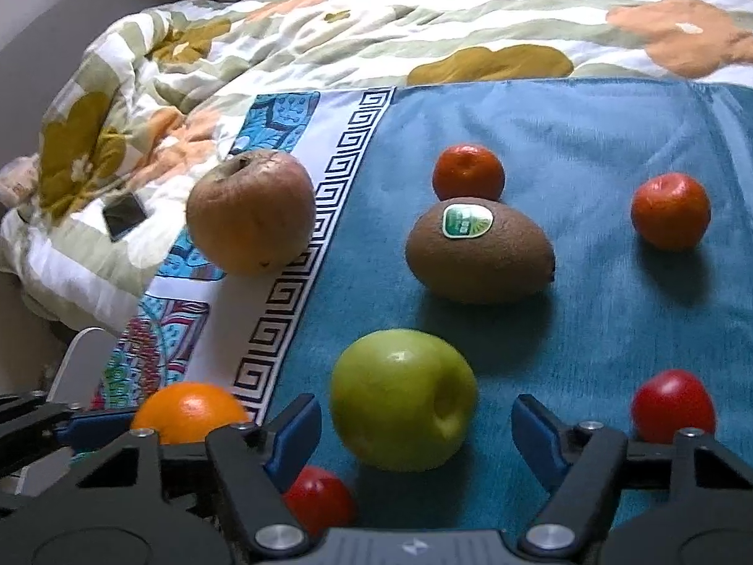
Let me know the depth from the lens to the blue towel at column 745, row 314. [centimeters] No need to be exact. approximately 17 cm
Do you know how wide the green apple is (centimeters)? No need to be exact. approximately 5 cm
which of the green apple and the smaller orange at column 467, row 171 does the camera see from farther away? the smaller orange
